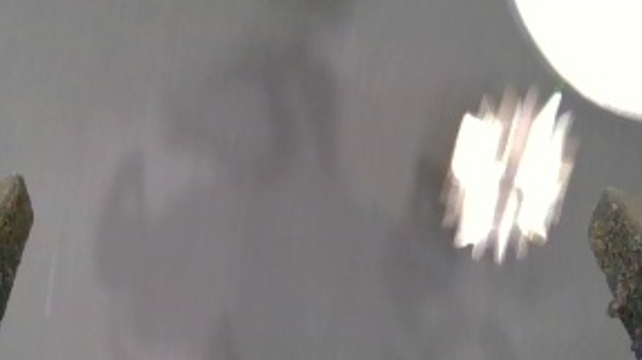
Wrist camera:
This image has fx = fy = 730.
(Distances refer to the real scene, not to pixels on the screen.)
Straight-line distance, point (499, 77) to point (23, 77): 16.6 centimeters.
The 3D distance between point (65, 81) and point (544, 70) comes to 16.7 centimeters.
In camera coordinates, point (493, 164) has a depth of 26.9 centimeters.
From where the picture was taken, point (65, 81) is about 24.7 centimeters away.
